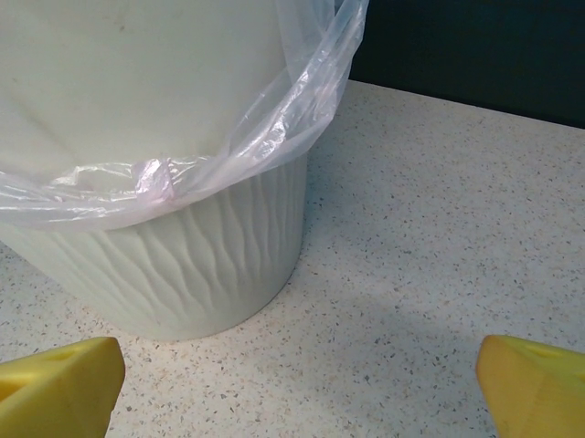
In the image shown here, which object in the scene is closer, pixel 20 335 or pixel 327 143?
pixel 20 335

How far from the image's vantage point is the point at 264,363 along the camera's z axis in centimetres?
28.3

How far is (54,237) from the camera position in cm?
16.3

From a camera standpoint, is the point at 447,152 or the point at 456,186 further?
the point at 447,152

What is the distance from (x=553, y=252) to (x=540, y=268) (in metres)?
0.027

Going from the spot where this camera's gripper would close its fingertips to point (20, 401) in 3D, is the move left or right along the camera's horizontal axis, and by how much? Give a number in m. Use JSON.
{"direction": "left", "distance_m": 0.048}

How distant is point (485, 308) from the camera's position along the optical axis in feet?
0.998

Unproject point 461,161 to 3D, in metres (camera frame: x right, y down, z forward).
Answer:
(0.199, -0.072, 0.424)

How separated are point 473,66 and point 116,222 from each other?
0.494 m

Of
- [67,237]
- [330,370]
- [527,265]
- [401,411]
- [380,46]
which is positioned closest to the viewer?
[67,237]

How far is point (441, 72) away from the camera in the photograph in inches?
19.36

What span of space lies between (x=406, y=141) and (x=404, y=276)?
0.201 m

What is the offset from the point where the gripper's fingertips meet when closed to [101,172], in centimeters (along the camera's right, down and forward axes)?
(-7.6, -5.4, 4.6)

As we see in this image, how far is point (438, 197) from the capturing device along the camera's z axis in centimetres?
38.9

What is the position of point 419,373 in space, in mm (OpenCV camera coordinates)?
(96, 116, 273)

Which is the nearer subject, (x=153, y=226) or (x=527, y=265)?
(x=153, y=226)

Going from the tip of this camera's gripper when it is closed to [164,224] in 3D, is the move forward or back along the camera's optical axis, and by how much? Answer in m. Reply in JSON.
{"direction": "forward", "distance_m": 0.076}

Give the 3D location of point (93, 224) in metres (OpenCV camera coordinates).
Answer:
(-0.080, 0.001, 0.141)

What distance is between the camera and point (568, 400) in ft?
0.213

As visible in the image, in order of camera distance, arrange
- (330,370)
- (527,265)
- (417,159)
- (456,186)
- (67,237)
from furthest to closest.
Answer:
(417,159) → (456,186) → (527,265) → (330,370) → (67,237)

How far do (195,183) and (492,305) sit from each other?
0.923ft

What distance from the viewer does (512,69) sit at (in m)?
0.451

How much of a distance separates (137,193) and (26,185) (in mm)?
43

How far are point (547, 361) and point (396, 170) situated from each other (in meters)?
0.364

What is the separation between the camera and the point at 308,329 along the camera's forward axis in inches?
11.79

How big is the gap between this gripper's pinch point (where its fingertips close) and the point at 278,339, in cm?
21.2

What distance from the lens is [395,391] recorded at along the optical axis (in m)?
0.265
